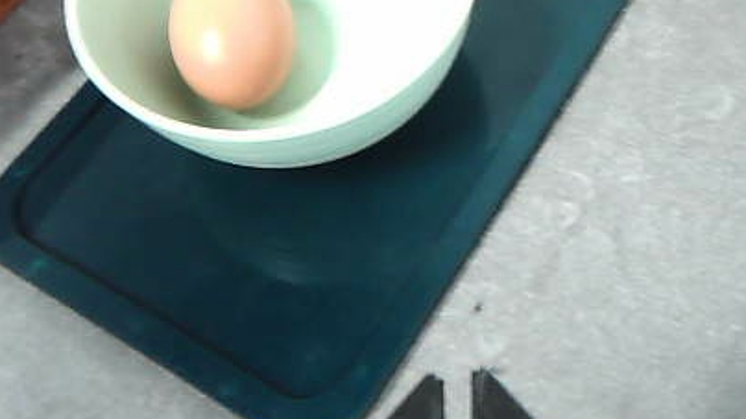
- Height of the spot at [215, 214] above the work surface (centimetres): 0.0
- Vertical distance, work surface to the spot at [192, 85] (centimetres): 3.2
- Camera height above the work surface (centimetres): 26.5
